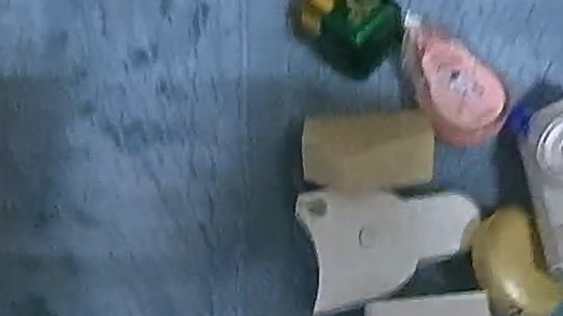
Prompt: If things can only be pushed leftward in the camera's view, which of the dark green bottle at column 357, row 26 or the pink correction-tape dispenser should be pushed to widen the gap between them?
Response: the dark green bottle

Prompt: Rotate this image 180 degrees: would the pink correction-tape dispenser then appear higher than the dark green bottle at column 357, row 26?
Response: yes

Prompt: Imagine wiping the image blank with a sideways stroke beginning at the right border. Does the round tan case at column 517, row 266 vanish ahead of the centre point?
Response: yes

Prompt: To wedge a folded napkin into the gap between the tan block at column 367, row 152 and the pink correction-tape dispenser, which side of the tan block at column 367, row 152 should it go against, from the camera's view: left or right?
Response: right

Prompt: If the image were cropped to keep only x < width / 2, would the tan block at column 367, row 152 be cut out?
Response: yes

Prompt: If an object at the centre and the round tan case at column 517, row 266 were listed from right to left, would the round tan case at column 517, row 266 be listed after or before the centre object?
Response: before

